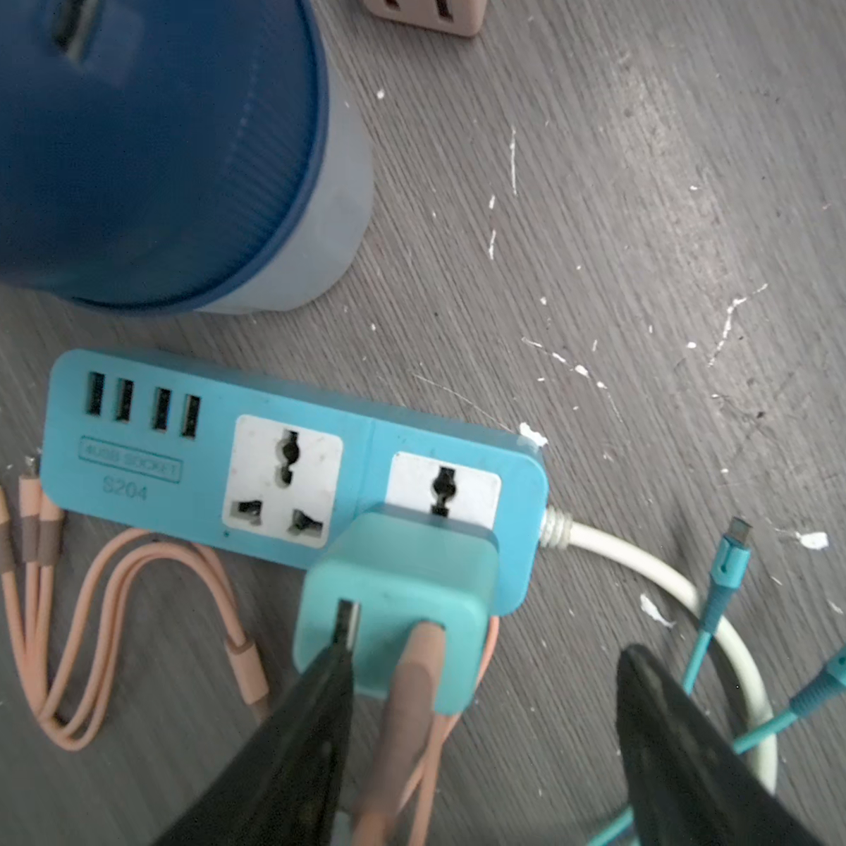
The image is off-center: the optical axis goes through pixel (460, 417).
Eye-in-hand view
> If the gripper's fingertips are the origin and the axes are the camera's (x right, y down, z forward), what are the blue power strip's coordinates in m?
[-0.085, -0.038, 0.046]
> Estimate the position of the teal adapter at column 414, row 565 with respect to the gripper's fingertips: three numbers x, y, z in m, camera axes x right, y down, z forward.
[-0.013, -0.019, 0.004]
